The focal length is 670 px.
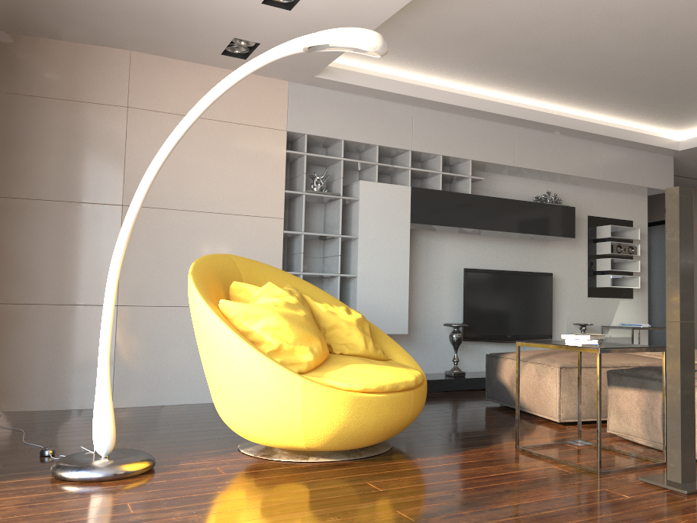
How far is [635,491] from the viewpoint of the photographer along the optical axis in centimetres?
262

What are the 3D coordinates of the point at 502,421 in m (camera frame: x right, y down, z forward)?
(0.99, 1.04, 4.26)

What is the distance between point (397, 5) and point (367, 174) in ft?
6.75

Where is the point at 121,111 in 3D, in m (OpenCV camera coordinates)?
(-1.57, -1.05, 4.92)

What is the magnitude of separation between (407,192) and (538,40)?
1.70 meters

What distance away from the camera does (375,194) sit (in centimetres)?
569

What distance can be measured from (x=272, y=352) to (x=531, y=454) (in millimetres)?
1394

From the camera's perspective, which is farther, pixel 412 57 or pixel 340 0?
pixel 412 57

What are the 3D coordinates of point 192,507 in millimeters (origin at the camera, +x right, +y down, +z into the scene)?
(-551, 878, 2485)

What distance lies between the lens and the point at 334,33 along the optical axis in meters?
2.52

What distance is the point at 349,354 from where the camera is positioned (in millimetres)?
3660

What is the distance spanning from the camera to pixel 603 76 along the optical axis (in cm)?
542

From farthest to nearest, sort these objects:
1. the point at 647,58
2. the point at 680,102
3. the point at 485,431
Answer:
1. the point at 680,102
2. the point at 647,58
3. the point at 485,431

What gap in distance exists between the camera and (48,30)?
4.70m

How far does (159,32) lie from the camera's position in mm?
4596

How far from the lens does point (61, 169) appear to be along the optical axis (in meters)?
4.80

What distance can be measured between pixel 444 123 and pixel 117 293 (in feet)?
10.1

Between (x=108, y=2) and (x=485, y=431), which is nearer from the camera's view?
(x=485, y=431)

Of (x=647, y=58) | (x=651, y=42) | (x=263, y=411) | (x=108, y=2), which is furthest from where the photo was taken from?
(x=647, y=58)

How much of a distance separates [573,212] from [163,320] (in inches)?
159

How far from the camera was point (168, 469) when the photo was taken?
3058mm

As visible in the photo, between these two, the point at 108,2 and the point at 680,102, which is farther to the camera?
the point at 680,102

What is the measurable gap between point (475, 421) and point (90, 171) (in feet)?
10.2
